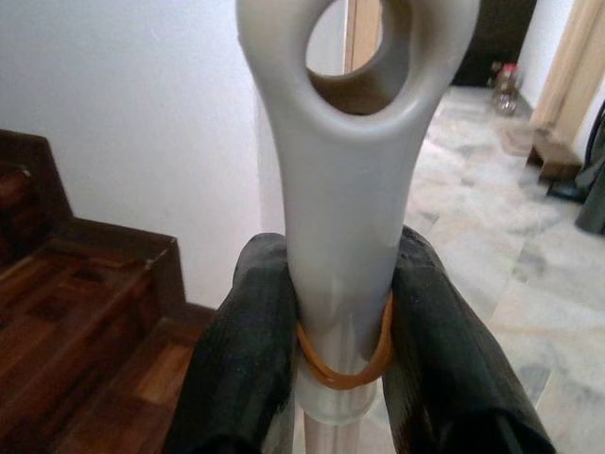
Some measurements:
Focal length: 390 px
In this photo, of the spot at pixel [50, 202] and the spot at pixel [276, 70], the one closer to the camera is the spot at pixel [276, 70].
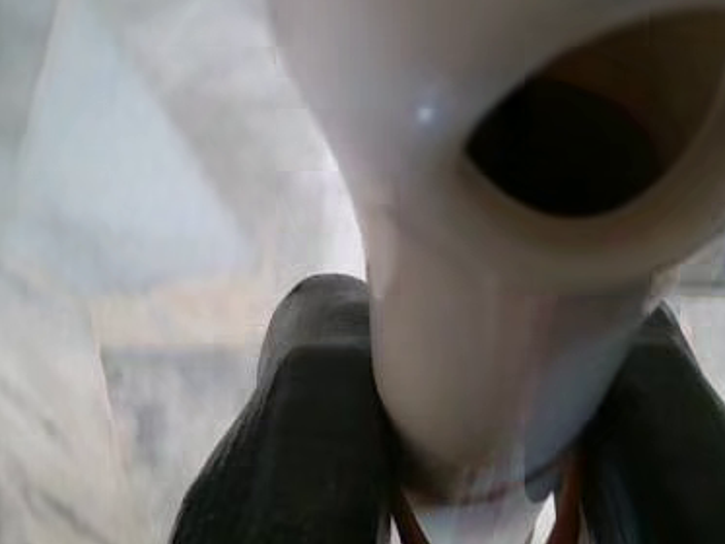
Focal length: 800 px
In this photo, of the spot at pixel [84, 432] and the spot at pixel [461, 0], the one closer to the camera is the spot at pixel [461, 0].
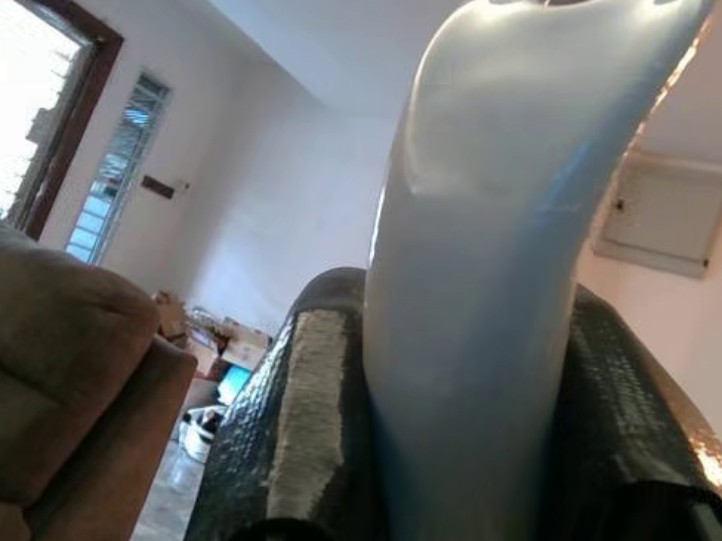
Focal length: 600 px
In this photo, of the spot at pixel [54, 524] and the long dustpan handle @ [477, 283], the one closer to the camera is the long dustpan handle @ [477, 283].
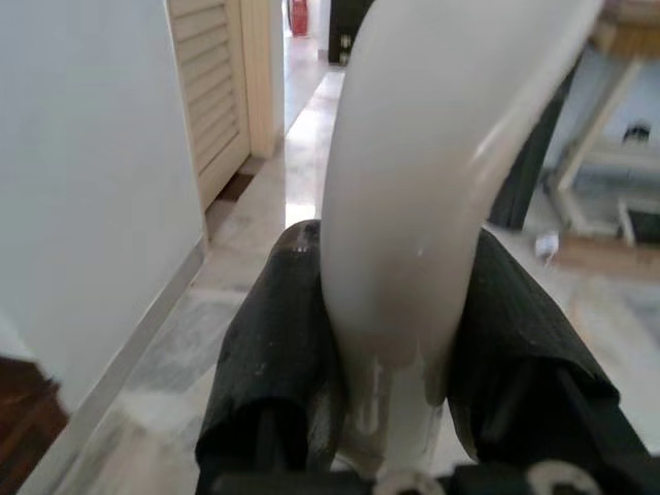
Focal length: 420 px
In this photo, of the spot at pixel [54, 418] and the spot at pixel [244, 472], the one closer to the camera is the spot at pixel [244, 472].
